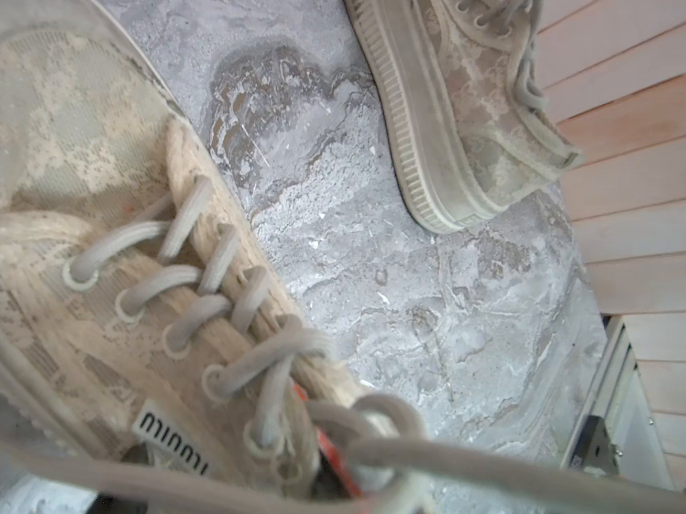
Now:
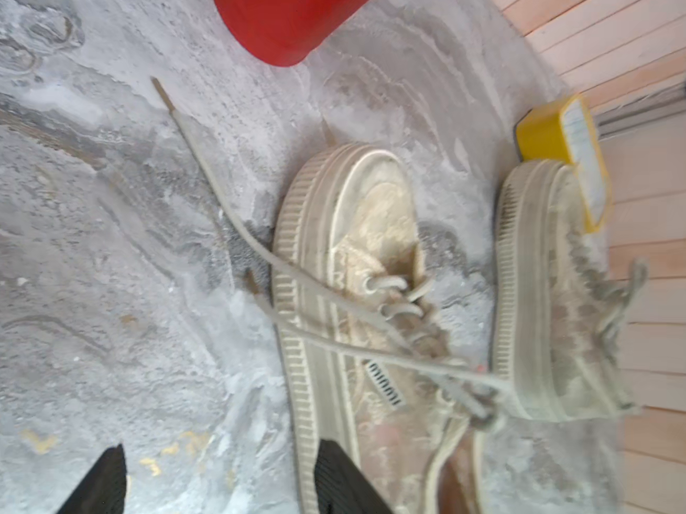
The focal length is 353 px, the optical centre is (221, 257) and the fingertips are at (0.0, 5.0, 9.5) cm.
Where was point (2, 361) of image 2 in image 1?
out of view
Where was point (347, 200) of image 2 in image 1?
out of view
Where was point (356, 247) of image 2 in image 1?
[14, 213]
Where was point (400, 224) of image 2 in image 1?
[118, 101]
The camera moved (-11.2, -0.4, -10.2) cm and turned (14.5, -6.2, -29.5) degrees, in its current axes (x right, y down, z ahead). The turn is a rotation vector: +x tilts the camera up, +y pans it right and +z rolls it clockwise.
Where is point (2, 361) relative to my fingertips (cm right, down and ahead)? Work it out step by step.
In image 1: out of view, so can't triangulate
Depth by eye ~ 15.1 cm
Right of the camera ~ -9.4 cm
Down from the camera ~ 4.1 cm
From the fingertips = (right, down, depth) - fingertips = (-9.4, 4.1, 15.1) - (0.0, 5.0, 9.5) = (-9.4, -0.9, 5.6) cm
Would the fingertips close on that exact spot? no
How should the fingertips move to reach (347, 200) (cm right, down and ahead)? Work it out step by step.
In image 1: out of view, so can't triangulate
Depth by eye ~ 19.5 cm
Right of the camera ~ 7.0 cm
Down from the camera ~ -3.0 cm
From the fingertips = (right, down, depth) - fingertips = (7.0, -3.0, 19.5) - (0.0, 5.0, 9.5) = (7.0, -8.0, 10.0) cm
Would the fingertips close on that exact spot? no
